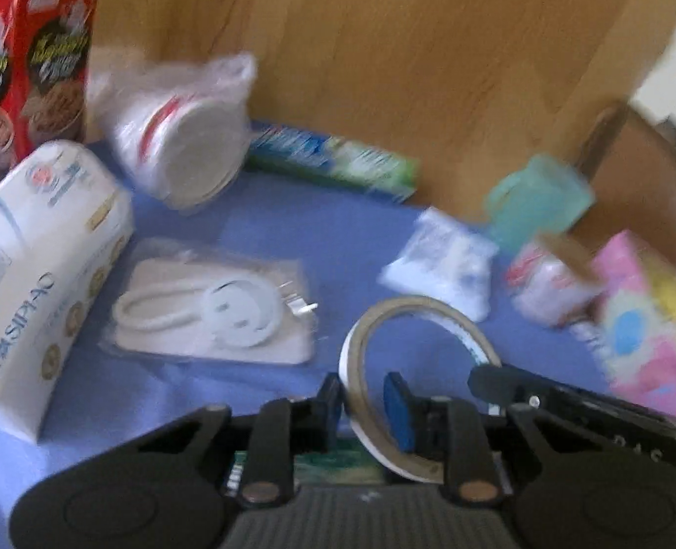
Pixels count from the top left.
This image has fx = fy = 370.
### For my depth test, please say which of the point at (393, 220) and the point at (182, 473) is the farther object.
The point at (393, 220)

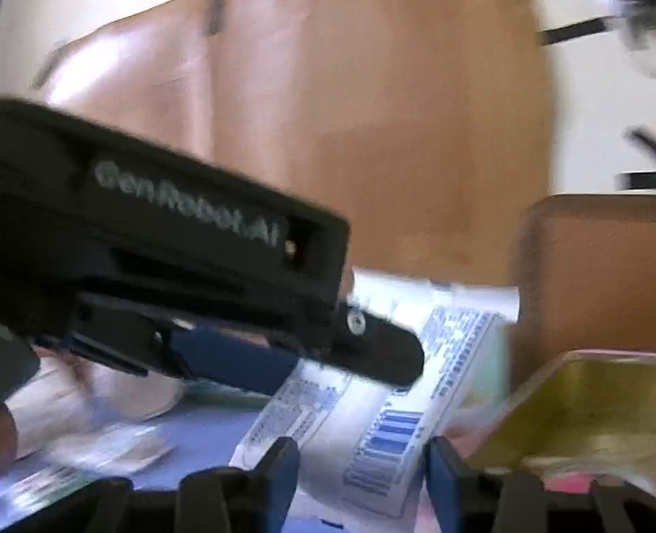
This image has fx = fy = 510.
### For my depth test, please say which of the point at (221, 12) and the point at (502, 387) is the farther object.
The point at (221, 12)

